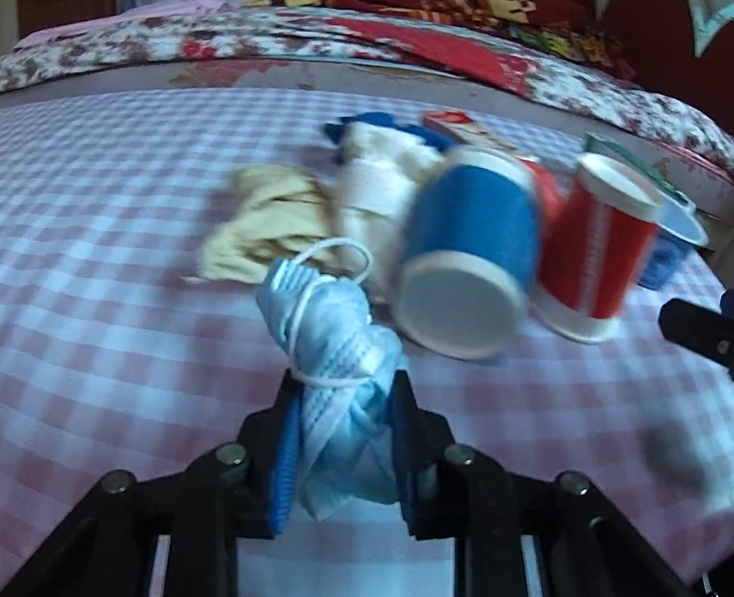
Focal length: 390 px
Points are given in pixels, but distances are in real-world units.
### how far the point at (614, 51) from the point at (99, 364)
169.6 cm

### Camera-wise, the point at (99, 364) or the point at (549, 73), which is closer?
The point at (99, 364)

### For this image, is the point at (614, 51) less than 60 cm away from the camera? Answer yes or no.
No

### The point at (482, 418) is how far from the camera?
14.5 cm

### Compute the depth of the point at (342, 260) in camera coordinates.
16.5 cm

